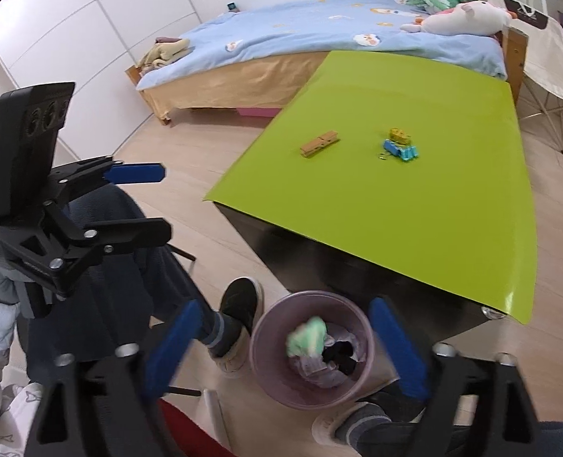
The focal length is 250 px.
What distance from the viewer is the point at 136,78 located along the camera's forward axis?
47.79 inches

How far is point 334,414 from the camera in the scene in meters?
0.382

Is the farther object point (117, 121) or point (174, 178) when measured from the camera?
point (117, 121)

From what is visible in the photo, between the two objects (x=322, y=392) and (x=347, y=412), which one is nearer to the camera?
(x=347, y=412)

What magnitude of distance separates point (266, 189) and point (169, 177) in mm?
1014

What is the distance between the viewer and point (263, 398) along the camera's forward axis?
507 millimetres

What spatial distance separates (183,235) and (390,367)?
32.22 inches

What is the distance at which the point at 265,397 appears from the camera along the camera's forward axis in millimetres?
508

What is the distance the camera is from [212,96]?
104.3cm

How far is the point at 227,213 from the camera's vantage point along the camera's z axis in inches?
13.98

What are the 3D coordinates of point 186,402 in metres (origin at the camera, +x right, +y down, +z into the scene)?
(-0.279, 0.502, 0.542)

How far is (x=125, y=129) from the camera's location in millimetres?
1657

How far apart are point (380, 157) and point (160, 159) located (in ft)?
4.400

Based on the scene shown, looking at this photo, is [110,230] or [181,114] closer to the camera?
[110,230]

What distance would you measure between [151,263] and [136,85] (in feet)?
5.199

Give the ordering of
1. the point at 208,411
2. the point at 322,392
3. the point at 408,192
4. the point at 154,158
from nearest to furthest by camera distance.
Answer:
the point at 408,192 < the point at 322,392 < the point at 208,411 < the point at 154,158

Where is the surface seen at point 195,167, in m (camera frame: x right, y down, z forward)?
(-0.417, -0.296, 1.116)

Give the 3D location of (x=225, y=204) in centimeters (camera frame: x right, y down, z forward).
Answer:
(-7.8, -3.4, 33.7)

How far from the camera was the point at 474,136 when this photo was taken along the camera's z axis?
0.913 ft

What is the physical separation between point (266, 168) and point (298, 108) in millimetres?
167

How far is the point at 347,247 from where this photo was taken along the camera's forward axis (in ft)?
0.823

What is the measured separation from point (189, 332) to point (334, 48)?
0.773 meters

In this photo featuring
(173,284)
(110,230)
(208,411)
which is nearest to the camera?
(110,230)
